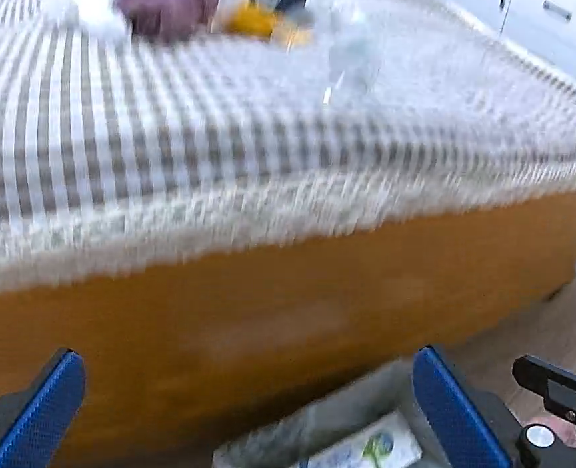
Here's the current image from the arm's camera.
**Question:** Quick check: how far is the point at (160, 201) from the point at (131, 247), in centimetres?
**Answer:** They're about 2.9cm apart.

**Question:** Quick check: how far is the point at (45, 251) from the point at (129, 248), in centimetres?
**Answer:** They're about 4.4cm apart.

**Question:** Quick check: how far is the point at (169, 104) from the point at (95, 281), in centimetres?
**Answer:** They're about 10.9cm apart.

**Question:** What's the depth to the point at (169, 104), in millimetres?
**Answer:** I'd estimate 218mm.

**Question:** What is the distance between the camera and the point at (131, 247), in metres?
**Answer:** About 0.200m.

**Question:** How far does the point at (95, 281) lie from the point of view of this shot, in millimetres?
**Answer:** Around 208mm.

